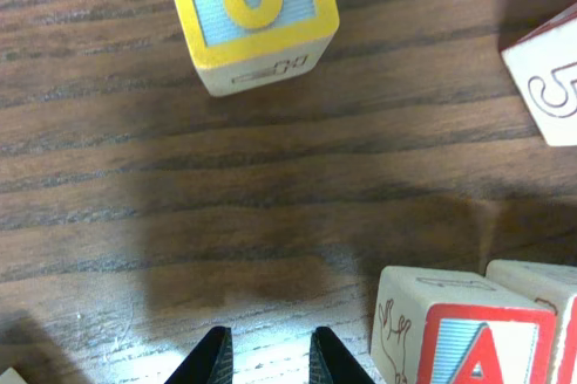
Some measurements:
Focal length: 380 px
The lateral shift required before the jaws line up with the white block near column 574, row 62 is 7.0 centimetres to the right.
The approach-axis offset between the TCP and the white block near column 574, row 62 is 2.1 centimetres.
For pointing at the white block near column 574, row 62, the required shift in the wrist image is up.
